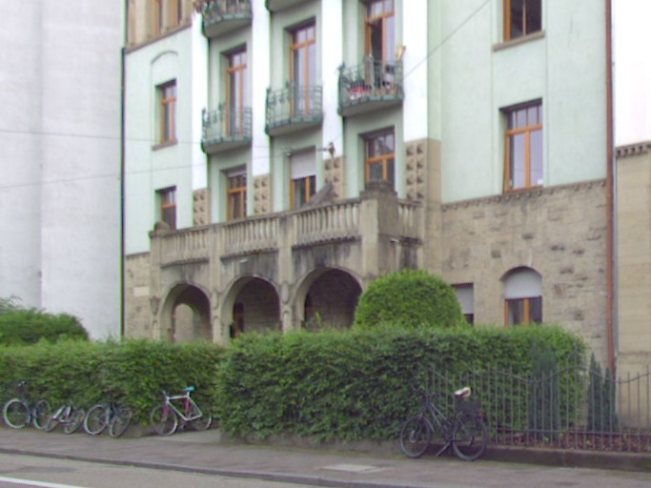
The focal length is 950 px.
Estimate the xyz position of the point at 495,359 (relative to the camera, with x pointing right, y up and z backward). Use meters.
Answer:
(2.95, -1.93, -16.22)

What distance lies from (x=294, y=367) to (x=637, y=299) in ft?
22.8

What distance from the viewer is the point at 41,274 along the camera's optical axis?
149ft

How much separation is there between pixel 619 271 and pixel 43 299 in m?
26.7

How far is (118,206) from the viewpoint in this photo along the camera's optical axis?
1602 inches

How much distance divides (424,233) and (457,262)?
106 centimetres

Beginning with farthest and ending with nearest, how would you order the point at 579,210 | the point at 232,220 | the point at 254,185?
the point at 232,220 > the point at 254,185 > the point at 579,210

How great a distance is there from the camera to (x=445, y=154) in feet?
76.0

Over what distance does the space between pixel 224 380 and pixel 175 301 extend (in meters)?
10.5

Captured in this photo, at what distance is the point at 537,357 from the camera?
49.0 ft

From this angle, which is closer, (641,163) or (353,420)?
(353,420)

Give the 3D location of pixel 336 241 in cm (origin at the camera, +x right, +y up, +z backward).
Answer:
(33, 5, -2289)

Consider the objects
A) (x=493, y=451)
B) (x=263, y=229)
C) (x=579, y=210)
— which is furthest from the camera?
(x=263, y=229)

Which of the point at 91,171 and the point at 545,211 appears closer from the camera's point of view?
the point at 545,211

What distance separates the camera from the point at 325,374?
1663 centimetres

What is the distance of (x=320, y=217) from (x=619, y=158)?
7.53m

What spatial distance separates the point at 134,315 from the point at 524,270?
16.6 meters

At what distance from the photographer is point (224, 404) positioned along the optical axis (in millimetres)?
22723

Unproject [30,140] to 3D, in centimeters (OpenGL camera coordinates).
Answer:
(-1316, 444, -4726)

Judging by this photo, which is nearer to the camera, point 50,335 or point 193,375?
point 193,375

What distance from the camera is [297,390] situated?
56.2 feet

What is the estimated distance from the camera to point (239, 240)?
25.7m

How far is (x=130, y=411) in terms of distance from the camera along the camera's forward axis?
69.8 feet
